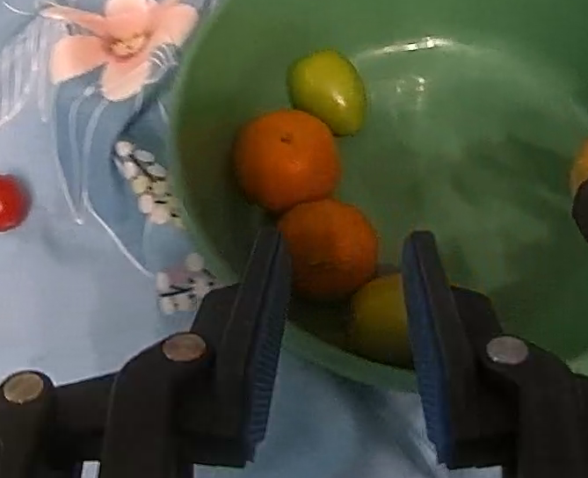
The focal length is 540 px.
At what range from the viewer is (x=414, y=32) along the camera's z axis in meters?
0.25

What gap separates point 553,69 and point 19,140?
11.22 inches

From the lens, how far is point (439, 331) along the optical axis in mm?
88

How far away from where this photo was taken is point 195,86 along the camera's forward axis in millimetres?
195

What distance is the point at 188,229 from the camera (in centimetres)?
16.7

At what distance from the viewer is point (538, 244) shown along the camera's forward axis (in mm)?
225

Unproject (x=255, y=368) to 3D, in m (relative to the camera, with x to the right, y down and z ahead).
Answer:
(-0.006, 0.021, 0.084)

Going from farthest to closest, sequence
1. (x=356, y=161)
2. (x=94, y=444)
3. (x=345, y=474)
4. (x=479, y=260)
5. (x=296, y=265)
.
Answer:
(x=356, y=161) → (x=479, y=260) → (x=296, y=265) → (x=345, y=474) → (x=94, y=444)

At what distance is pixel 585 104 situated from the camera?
0.753 ft

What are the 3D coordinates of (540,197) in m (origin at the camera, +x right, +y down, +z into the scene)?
(0.114, -0.016, 0.232)

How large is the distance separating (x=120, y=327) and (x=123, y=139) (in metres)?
0.08

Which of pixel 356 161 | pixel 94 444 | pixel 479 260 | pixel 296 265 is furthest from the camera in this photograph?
pixel 356 161

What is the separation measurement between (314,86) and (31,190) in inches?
6.21

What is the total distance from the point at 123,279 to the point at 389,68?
0.17 metres

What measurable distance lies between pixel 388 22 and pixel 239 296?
7.84 inches

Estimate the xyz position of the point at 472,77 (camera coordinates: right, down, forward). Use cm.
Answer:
(9.1, -8.0, 25.4)

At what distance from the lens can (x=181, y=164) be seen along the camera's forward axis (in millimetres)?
176

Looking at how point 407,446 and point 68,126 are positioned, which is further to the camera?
point 68,126

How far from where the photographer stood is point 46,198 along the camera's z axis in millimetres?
259

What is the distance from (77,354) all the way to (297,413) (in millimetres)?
108

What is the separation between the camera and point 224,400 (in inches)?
3.13

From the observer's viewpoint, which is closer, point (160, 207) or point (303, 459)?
point (303, 459)

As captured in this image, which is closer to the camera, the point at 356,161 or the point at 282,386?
the point at 282,386
